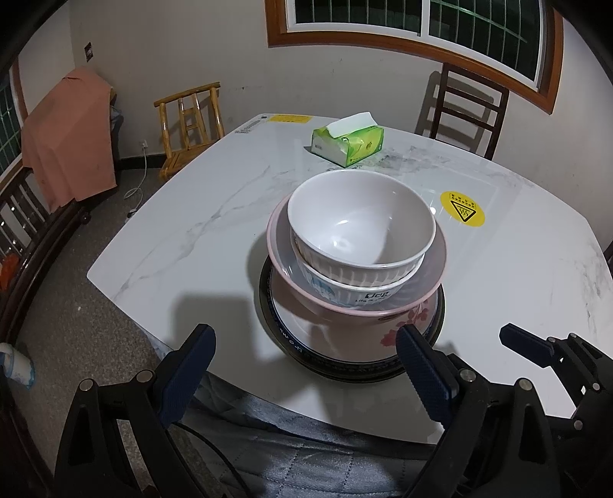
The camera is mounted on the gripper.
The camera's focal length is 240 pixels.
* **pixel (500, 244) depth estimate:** 30.1 cm.
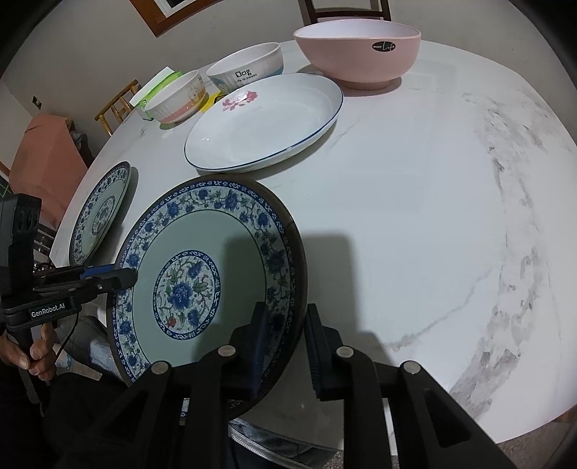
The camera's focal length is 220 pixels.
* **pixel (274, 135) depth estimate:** 20.6 cm.
